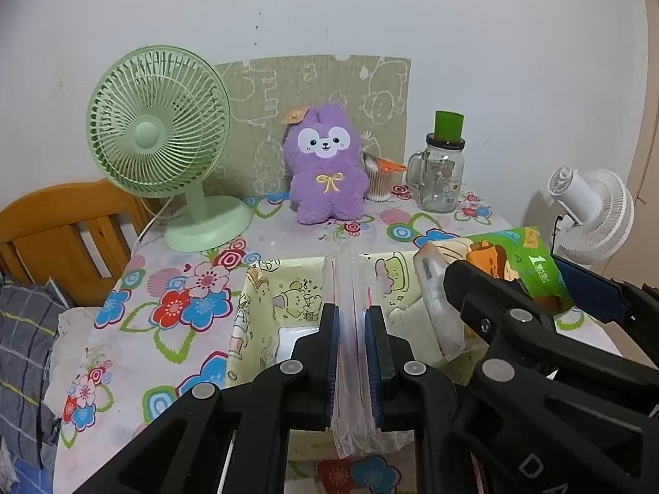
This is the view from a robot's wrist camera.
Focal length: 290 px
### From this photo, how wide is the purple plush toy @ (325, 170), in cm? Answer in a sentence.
The width of the purple plush toy @ (325, 170) is 13.3 centimeters.

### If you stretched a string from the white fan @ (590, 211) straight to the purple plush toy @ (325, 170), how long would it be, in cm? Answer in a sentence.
The direct distance between the white fan @ (590, 211) and the purple plush toy @ (325, 170) works out to 69.0 centimeters.

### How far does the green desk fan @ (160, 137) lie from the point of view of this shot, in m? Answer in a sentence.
Looking through the camera, the green desk fan @ (160, 137) is about 0.275 meters away.

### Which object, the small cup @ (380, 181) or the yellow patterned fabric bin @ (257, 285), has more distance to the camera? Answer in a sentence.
In terms of distance to the camera, between the small cup @ (380, 181) and the yellow patterned fabric bin @ (257, 285) the larger belongs to the small cup.

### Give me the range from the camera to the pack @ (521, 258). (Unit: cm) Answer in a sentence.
The depth of the pack @ (521, 258) is 11.6 centimeters.

